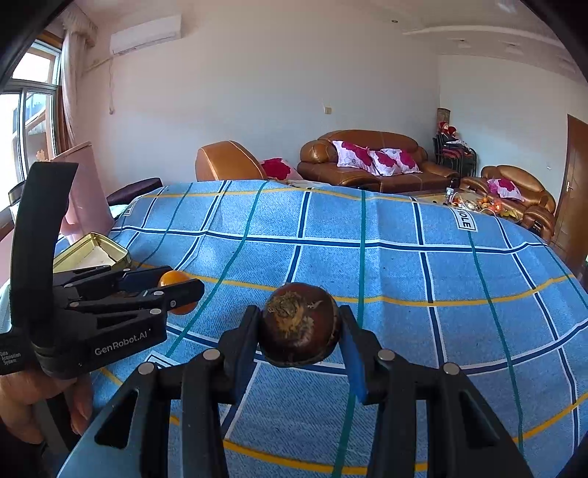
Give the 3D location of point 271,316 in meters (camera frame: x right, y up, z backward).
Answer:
(-0.012, -0.031, -0.106)

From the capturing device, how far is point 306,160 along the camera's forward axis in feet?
7.90

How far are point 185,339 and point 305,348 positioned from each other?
140 mm

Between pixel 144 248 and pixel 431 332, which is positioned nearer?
pixel 431 332

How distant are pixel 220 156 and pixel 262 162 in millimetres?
747

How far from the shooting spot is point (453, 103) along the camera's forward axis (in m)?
2.62

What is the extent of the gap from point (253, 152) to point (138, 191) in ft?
4.34

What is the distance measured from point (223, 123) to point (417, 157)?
8.528ft

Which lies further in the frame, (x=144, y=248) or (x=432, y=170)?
(x=432, y=170)

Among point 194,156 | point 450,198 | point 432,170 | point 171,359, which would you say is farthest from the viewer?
point 432,170

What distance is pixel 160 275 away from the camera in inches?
6.94

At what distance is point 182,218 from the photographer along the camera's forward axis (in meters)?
0.34

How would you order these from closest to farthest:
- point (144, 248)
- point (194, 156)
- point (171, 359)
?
point (171, 359) < point (144, 248) < point (194, 156)

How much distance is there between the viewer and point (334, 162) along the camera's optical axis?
2.25 meters

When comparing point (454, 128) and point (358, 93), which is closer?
point (358, 93)

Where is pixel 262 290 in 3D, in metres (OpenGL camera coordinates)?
(-0.036, -0.039, -0.232)

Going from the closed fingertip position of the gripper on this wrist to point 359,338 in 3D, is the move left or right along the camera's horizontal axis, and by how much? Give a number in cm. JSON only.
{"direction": "right", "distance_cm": 2.5}

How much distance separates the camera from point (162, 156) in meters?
1.92

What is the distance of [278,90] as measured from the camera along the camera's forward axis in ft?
6.71

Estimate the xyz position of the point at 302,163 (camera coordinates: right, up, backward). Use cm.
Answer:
(6.9, 104.5, -247.4)

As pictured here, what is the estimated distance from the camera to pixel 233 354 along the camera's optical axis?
7.8 cm

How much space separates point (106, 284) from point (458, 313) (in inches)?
12.79

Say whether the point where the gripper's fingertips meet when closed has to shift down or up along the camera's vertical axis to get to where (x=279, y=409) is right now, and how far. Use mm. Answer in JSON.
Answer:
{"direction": "down", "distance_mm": 70}

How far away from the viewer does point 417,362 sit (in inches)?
5.85

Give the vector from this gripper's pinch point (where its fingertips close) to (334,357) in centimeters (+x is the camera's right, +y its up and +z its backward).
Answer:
(2.8, -4.6, -3.3)

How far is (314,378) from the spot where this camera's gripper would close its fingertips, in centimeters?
6.0

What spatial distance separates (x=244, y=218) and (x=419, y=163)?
323.3cm
